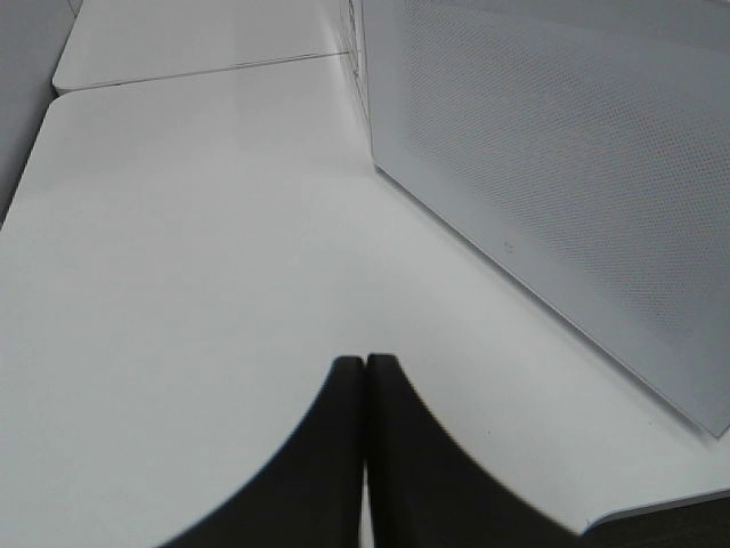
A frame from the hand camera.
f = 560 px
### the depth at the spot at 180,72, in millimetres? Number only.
715

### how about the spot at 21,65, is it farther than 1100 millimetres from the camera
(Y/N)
N

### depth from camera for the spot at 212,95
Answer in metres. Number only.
0.67

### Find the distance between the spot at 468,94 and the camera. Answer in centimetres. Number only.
38

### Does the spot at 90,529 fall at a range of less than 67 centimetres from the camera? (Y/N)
Y

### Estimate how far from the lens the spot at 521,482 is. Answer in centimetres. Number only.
35

